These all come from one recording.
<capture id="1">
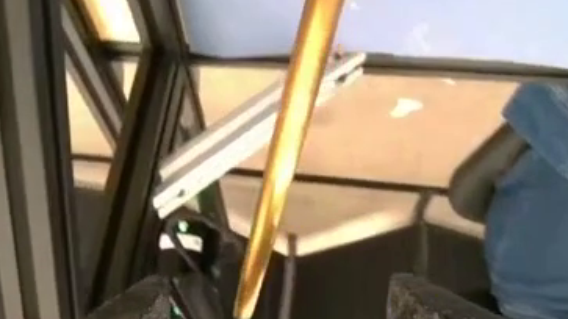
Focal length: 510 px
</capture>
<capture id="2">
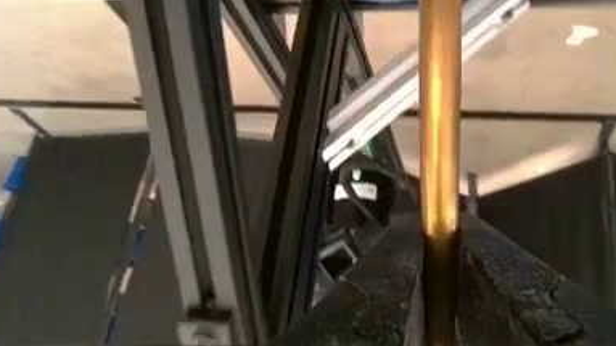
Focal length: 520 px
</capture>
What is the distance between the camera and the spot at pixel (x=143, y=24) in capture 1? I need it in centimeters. 27.2
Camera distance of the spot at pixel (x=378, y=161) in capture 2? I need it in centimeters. 48.9
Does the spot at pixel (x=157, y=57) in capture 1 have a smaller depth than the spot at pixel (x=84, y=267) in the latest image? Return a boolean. true
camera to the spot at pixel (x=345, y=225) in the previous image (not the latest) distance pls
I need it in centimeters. 262.5
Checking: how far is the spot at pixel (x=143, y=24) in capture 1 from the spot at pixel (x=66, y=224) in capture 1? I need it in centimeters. 14.3
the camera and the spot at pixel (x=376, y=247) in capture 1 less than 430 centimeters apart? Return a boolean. true
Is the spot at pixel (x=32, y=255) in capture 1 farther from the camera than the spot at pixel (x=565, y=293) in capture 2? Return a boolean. true
